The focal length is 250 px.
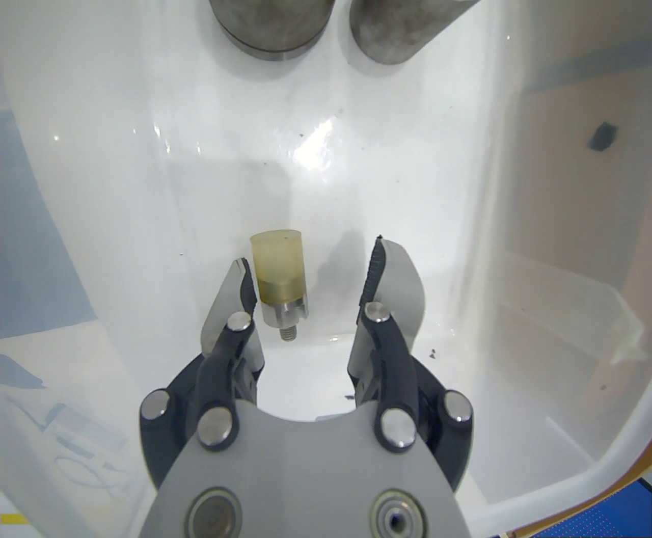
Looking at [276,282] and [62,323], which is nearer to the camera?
[276,282]

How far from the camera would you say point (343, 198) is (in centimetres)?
13.0

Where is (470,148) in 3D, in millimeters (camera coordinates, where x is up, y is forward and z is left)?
(60, 127, -86)

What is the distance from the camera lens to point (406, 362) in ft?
0.23

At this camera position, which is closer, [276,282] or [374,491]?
[374,491]

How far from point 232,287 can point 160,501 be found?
6.8 cm

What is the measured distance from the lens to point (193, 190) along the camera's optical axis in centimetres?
12.0

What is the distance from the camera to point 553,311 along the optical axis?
0.12 metres

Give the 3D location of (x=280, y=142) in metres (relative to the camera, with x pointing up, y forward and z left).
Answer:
(0.057, 0.118, 0.017)

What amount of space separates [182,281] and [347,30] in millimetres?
149

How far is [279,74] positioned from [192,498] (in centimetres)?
14.6

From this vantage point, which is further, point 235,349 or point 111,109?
point 111,109

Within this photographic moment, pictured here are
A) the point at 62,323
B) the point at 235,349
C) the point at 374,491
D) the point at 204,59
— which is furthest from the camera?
the point at 62,323

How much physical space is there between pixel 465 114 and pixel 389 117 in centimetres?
4.2

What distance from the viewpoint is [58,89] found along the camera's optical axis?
98mm

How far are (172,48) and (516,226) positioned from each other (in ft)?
0.63

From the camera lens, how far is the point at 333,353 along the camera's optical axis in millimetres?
162

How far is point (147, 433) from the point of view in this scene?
0.06 m

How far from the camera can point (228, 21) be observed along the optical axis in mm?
77

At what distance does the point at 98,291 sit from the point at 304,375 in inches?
5.19

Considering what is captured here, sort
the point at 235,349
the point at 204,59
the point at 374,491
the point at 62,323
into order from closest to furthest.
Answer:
the point at 374,491 < the point at 235,349 < the point at 204,59 < the point at 62,323

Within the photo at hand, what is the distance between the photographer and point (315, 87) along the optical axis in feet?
0.37

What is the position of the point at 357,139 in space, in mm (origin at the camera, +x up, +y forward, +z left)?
(60, 121, -22)
